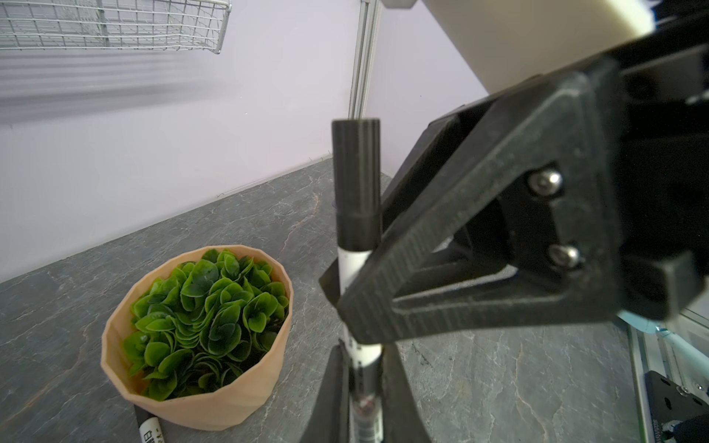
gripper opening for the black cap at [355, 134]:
12 millimetres
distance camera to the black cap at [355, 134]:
61 millimetres
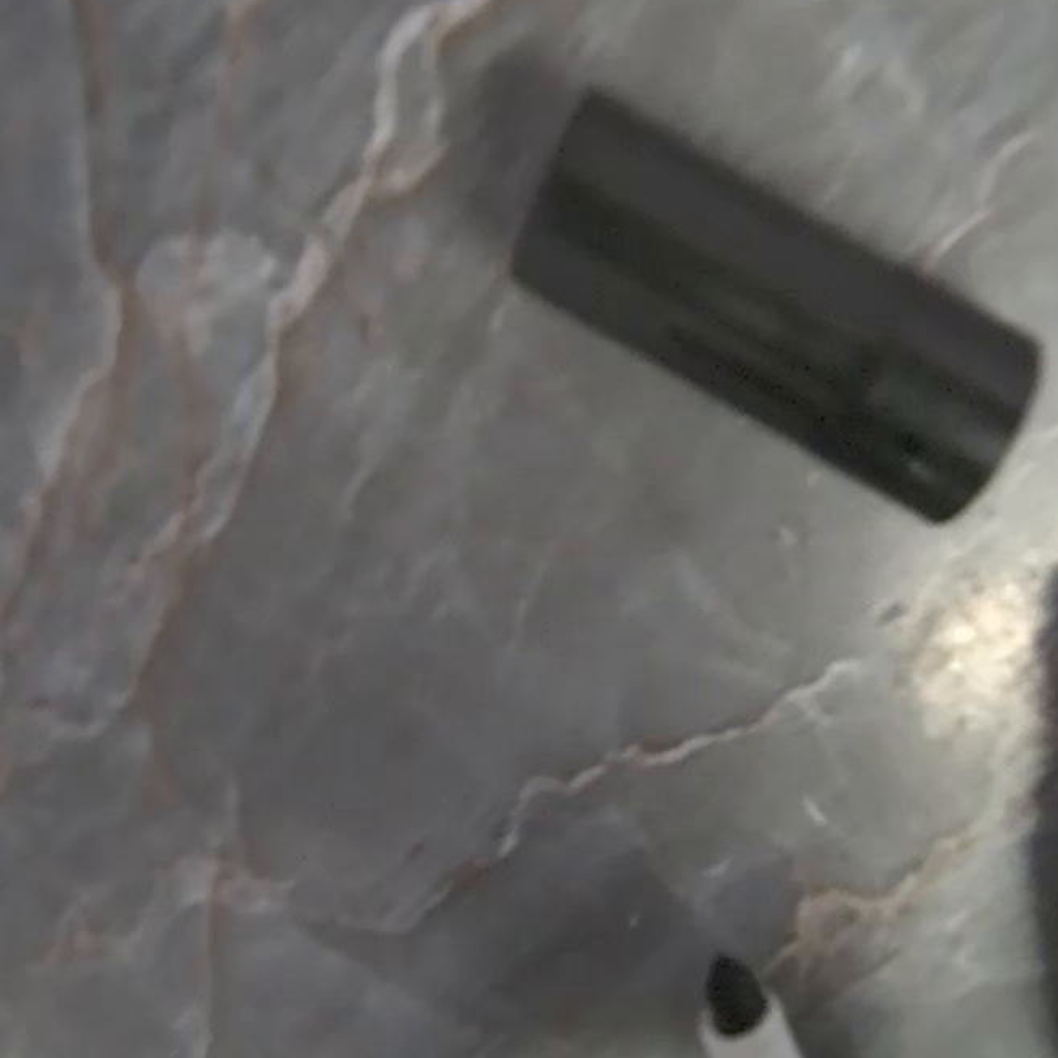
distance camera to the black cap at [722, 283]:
72 millimetres
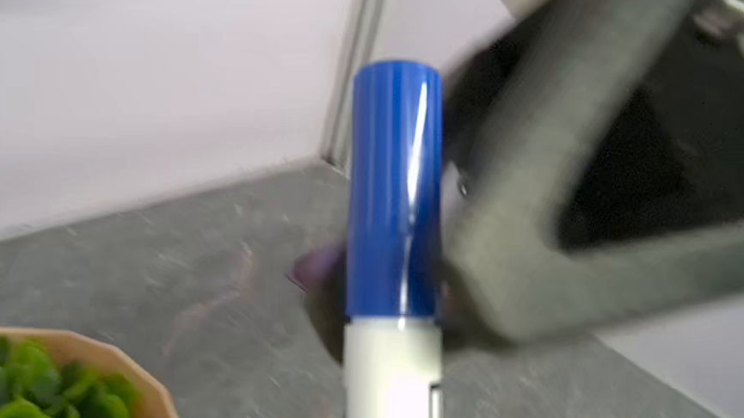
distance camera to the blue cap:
82 millimetres
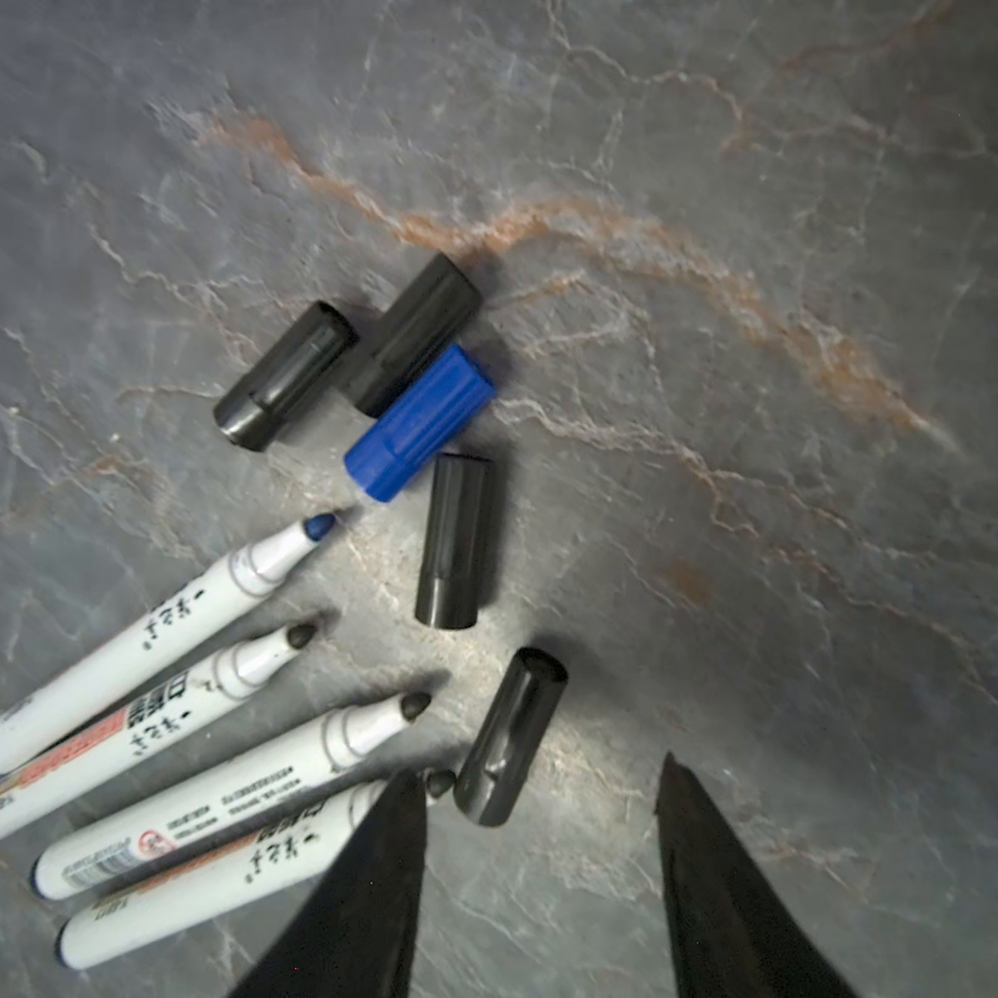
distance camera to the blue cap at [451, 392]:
115 millimetres
